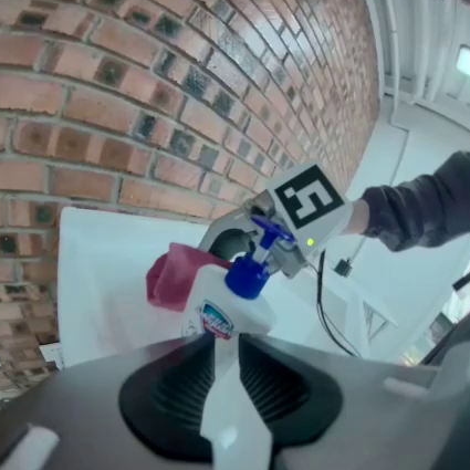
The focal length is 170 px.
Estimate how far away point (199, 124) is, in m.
0.289
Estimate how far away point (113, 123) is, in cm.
19.8
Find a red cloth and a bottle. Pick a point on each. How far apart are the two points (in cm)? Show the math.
Red cloth: at (170, 277), depth ≈ 16.2 cm
Bottle: at (227, 305), depth ≈ 12.5 cm
Gap across the image ≈ 5.8 cm
Depth gap = 16.2 − 12.5 = 3.7 cm
Distance = √(gap across the image² + depth gap²) = √(5.8² + 3.7²) = 6.9 cm
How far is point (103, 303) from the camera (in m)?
0.181
